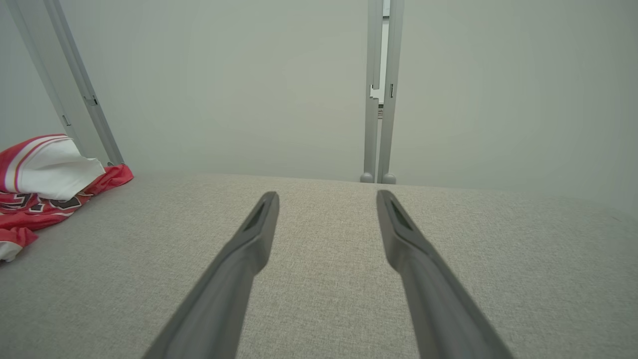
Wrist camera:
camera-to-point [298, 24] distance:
63.2 centimeters
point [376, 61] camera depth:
63.5 centimeters
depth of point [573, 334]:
19.3 centimeters
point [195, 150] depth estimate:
87.6 centimeters
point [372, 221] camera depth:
33.9 centimeters
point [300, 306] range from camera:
22.9 centimeters
